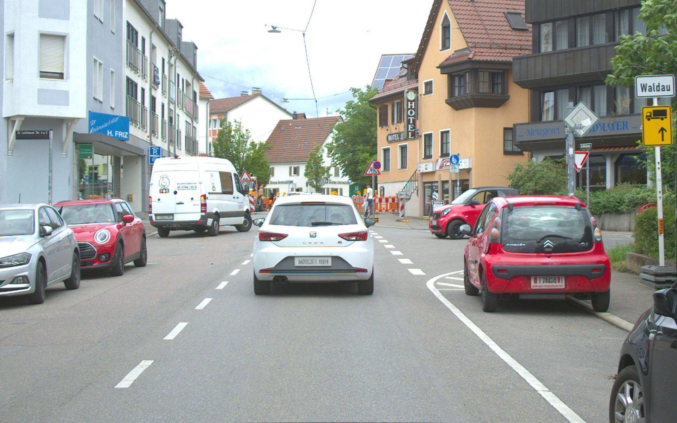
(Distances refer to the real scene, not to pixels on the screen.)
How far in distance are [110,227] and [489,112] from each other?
37.2 metres

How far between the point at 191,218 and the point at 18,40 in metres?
8.13

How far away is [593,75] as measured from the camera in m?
48.3

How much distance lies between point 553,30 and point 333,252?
3694 cm

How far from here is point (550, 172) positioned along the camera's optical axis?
4549 centimetres

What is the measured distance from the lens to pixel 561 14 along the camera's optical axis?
50268 mm

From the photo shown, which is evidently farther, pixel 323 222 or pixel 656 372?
pixel 323 222

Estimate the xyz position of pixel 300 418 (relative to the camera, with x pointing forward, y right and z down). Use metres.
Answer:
(8.10, -0.24, 1.41)

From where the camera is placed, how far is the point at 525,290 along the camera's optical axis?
14893mm

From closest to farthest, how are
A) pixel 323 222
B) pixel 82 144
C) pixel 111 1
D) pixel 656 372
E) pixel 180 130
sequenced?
pixel 656 372
pixel 323 222
pixel 82 144
pixel 111 1
pixel 180 130

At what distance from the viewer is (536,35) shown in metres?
59.1

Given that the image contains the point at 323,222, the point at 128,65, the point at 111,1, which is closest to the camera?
the point at 323,222

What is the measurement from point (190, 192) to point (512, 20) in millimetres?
25941

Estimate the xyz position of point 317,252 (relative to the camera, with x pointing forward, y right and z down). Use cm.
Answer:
(1631, -26, 61)

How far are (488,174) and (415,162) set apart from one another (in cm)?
1679

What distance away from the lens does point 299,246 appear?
1639 cm

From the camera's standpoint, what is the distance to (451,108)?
6091 centimetres

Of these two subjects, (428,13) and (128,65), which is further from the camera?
(428,13)

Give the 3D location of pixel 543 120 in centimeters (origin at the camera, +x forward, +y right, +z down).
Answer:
(5833, 999, -419)

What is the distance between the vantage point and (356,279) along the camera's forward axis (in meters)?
16.5

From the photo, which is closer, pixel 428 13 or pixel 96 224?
pixel 96 224

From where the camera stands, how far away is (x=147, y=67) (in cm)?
6319

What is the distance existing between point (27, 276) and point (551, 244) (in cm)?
705
